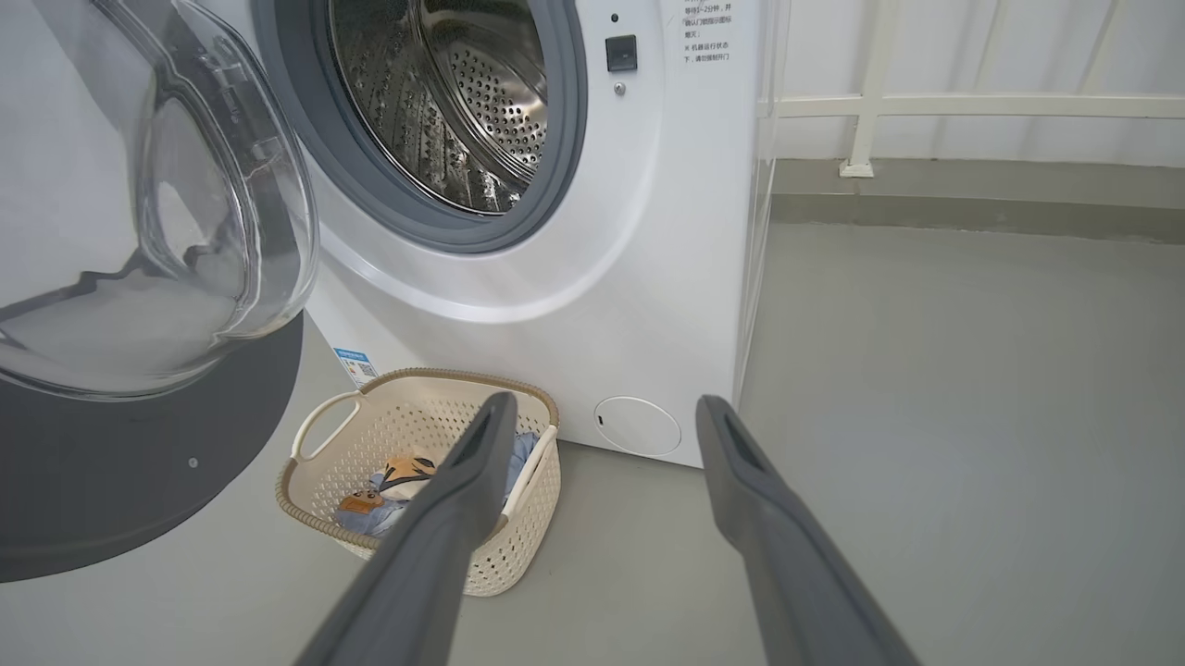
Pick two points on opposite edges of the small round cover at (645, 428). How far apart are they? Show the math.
Actual span ≈ 10.4 cm
Endpoints: (593, 415), (681, 437)
Apparent span = √((681 - 593)² + (437 - 415)²) = 91 px
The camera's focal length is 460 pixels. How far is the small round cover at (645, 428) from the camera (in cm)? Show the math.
Distance from the camera = focal length × actual span / apparent span = 460 × 10.4 / 91 = 52.6 cm
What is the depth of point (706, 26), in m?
0.27
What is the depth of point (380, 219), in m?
0.48
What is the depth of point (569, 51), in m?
0.32
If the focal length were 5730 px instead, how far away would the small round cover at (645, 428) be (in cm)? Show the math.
Distance from the camera = focal length × actual span / apparent span = 5730 × 10.4 / 91 = 654.9 cm
